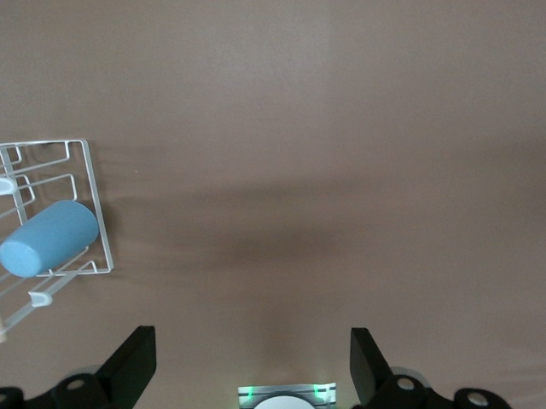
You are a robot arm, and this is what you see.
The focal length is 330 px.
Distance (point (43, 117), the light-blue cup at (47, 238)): 8 in.
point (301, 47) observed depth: 19 in.
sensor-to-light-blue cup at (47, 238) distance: 17 in.
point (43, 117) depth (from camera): 20 in.
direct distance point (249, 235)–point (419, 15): 17 in.
